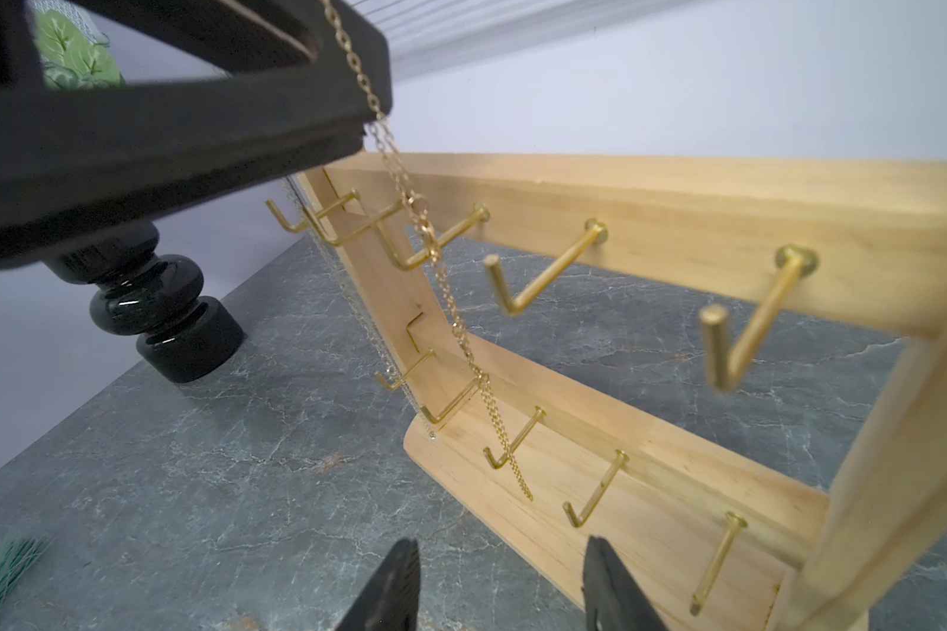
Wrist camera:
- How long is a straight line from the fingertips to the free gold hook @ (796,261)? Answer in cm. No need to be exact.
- 8 centimeters
